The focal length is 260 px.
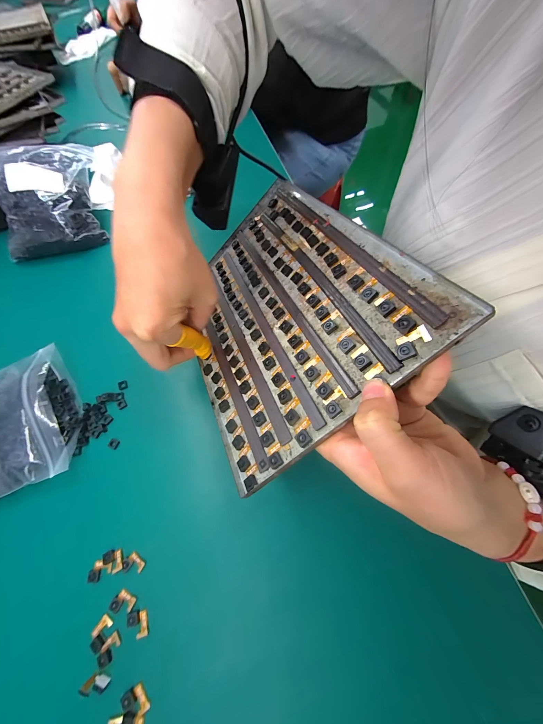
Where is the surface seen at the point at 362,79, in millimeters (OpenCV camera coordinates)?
(84, -262, 240)

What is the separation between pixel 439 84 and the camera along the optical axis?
167 millimetres

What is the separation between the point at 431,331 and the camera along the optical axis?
138 mm

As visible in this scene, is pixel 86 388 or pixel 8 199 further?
pixel 86 388

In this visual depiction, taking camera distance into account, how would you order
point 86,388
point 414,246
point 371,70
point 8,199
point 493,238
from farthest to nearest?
1. point 86,388
2. point 8,199
3. point 371,70
4. point 414,246
5. point 493,238

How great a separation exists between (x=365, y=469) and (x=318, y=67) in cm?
32.5

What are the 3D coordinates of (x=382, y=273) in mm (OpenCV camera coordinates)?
(70, -56, 163)

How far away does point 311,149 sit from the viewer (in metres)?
0.713

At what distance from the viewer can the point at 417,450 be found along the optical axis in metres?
0.117

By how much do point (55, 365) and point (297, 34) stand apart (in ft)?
1.220

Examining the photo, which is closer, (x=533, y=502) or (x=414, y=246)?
(x=533, y=502)

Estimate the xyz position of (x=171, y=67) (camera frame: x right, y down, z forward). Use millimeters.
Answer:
(-64, -187, 163)

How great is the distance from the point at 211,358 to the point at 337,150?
80.6cm

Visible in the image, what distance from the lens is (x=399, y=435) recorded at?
116 millimetres

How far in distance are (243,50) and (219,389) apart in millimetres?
264

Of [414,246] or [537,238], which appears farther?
[414,246]

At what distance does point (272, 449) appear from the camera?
17.7 cm

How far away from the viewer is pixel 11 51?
0.506 metres

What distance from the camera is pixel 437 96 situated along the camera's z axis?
0.172 m

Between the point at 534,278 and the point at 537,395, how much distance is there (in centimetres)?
7.5

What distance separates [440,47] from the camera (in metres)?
0.172

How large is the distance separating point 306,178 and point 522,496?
33.16 inches

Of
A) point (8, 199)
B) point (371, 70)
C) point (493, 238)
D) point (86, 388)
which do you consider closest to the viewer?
point (493, 238)
